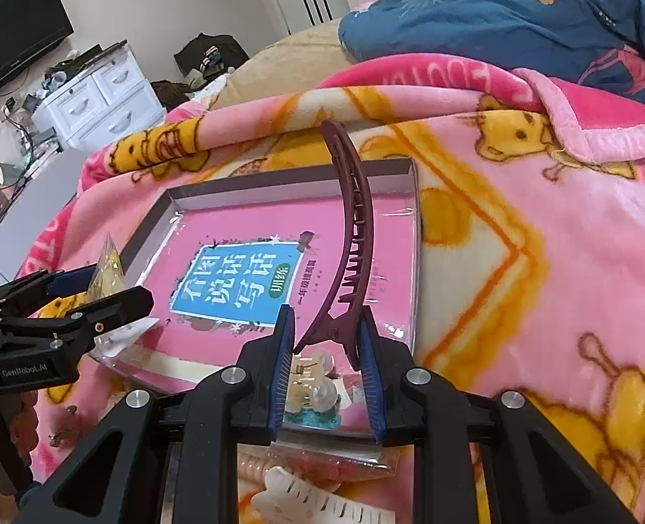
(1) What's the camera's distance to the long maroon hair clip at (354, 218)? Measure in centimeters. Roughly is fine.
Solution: Approximately 13 cm
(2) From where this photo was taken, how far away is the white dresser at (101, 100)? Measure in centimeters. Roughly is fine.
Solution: Approximately 104 cm
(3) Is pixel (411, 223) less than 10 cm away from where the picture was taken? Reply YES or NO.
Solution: NO
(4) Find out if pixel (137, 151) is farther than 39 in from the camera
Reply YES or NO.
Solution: NO
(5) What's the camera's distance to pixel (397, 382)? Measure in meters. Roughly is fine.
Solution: Approximately 0.08 m
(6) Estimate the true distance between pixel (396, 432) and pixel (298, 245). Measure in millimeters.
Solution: Approximately 229 mm
